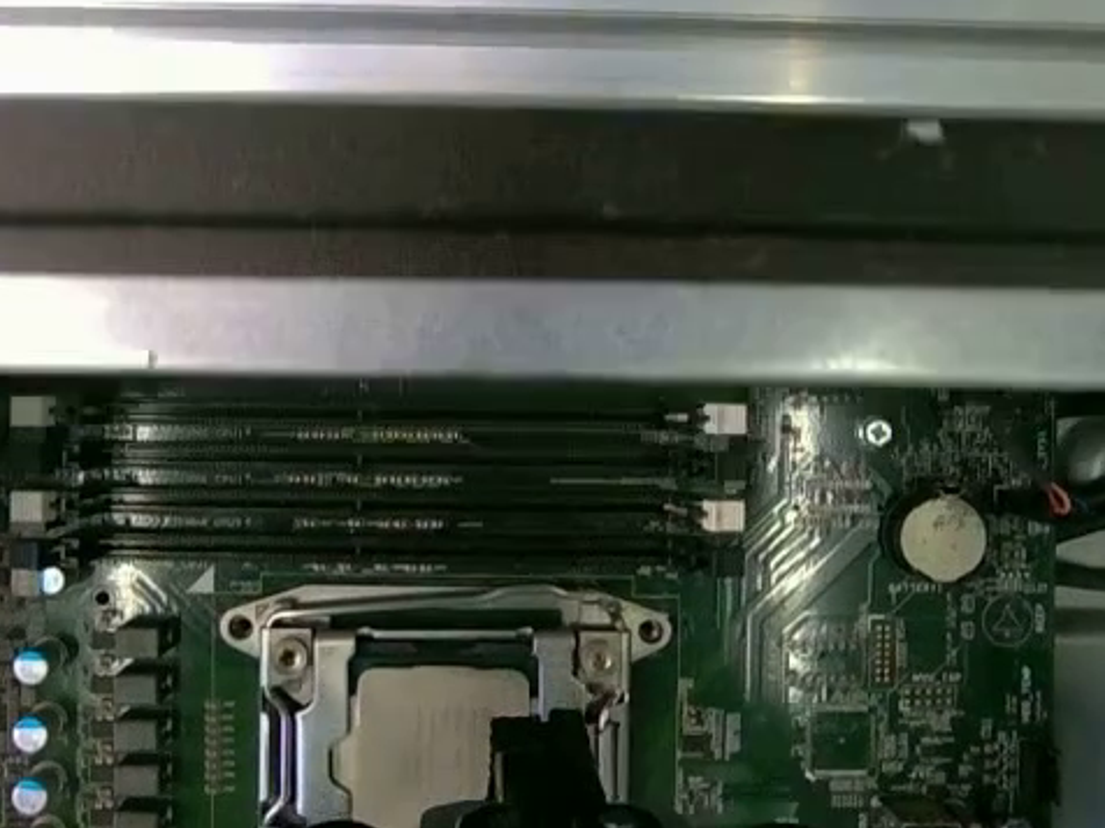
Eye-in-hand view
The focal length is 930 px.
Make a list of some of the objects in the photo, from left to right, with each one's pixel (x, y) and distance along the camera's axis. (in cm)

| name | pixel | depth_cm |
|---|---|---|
| cylindrical capacitor | [33, 664] | 20.1 |
| cylindrical capacitor | [40, 787] | 20.1 |
| cylindrical capacitor | [42, 724] | 20.2 |

